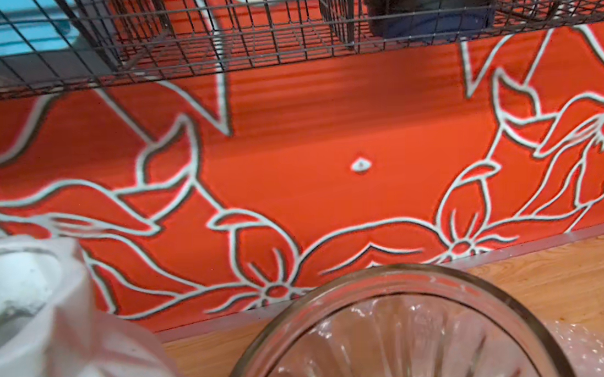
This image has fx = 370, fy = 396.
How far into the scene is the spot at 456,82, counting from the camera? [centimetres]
33.9 cm
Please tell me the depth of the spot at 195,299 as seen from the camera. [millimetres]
434 mm
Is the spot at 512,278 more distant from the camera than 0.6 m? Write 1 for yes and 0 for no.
0
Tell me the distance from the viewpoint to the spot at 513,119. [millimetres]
359 mm
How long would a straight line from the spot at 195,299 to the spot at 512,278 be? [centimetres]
35.0 cm
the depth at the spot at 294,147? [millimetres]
362 mm
